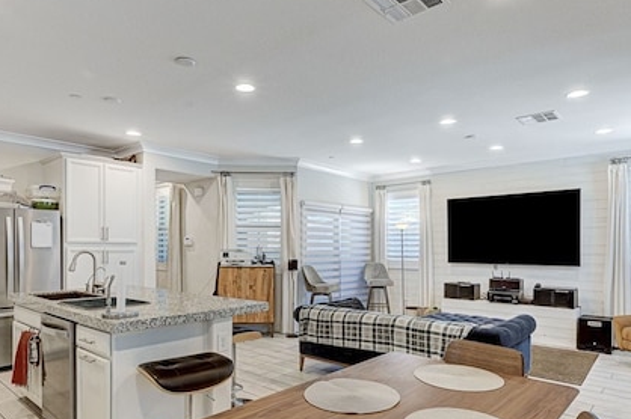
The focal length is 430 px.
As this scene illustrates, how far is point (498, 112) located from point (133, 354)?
12.8ft

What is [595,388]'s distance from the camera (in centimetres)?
405

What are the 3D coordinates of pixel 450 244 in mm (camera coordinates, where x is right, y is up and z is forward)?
(2239, -611, 7249)

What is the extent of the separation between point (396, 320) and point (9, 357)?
4001 mm

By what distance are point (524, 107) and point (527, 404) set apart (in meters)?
3.37

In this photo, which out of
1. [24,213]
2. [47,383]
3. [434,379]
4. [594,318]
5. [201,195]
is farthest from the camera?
[201,195]

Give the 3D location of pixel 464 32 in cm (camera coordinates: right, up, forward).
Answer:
(91, 108, 280)

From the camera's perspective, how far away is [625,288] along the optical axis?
219 inches

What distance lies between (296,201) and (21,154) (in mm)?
3614

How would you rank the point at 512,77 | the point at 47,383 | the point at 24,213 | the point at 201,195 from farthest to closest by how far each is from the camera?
the point at 201,195
the point at 24,213
the point at 512,77
the point at 47,383

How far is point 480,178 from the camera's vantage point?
7.13 m

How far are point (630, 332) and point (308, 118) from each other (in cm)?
419

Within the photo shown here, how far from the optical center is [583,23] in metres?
2.71

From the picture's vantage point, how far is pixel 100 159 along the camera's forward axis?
5191 mm

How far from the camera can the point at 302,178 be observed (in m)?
6.96

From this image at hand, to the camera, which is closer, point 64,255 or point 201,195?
point 64,255

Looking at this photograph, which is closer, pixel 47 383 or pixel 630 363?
pixel 47 383

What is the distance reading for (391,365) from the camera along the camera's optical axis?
2.13 meters

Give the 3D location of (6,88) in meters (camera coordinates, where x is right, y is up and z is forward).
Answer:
(-2.57, 1.00, 3.65)

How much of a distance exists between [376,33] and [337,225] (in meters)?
4.97

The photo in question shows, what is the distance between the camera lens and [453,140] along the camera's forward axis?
561 cm

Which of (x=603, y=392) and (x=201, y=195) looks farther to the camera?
(x=201, y=195)

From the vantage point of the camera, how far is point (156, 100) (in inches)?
158
